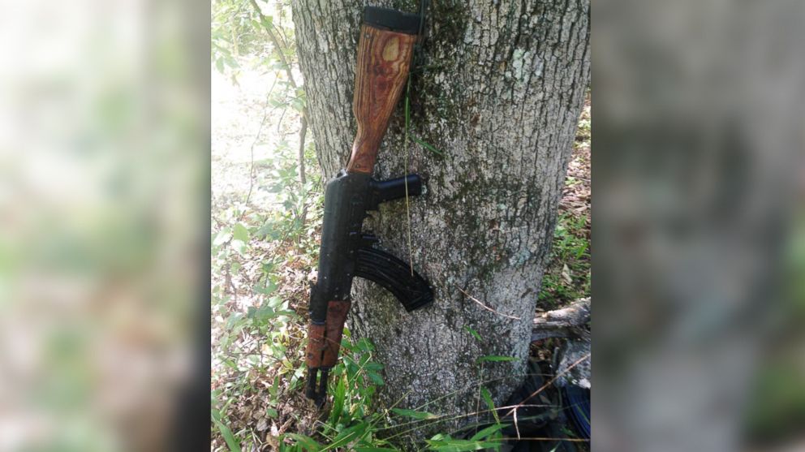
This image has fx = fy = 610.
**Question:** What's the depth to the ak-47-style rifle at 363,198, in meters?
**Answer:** 1.054 m

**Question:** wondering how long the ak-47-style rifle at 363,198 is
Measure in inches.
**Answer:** 27.6 in

